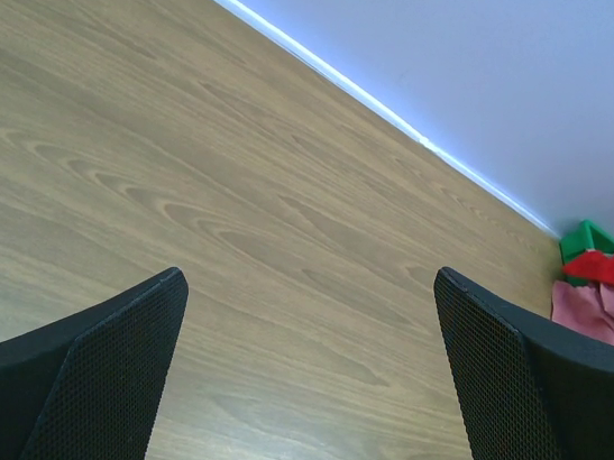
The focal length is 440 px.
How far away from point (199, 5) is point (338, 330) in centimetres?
43.3

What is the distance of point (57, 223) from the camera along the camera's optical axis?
35.6cm

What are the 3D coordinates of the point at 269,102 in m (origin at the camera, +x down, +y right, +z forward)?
(-0.158, -0.046, 0.544)

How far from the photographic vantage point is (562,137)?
2.146ft

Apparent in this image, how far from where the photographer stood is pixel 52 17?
43.2cm

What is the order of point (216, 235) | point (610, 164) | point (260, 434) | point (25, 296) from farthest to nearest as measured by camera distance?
point (610, 164)
point (216, 235)
point (260, 434)
point (25, 296)

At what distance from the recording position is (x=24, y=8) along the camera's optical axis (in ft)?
1.381

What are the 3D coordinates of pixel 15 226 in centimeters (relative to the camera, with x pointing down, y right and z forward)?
(-0.3, -22.1, 33.9)

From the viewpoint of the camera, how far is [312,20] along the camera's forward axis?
1.952 ft

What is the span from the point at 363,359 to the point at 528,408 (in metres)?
0.389

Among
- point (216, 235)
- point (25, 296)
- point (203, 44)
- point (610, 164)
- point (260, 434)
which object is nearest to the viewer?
point (25, 296)

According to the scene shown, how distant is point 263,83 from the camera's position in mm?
551

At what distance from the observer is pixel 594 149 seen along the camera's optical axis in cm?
65.8

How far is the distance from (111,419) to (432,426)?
1.448 ft

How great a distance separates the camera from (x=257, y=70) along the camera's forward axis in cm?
55.7

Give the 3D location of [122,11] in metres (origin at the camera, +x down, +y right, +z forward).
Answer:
(-0.238, -0.201, 0.481)

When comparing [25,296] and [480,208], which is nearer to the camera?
[25,296]

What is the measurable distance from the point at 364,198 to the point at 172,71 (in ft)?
0.885

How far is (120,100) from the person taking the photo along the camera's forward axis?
0.433 m

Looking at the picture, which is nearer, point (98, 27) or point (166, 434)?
point (166, 434)

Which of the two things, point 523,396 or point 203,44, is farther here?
point 203,44

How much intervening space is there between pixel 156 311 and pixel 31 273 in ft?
0.856

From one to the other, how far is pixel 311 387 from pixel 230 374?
0.081 meters
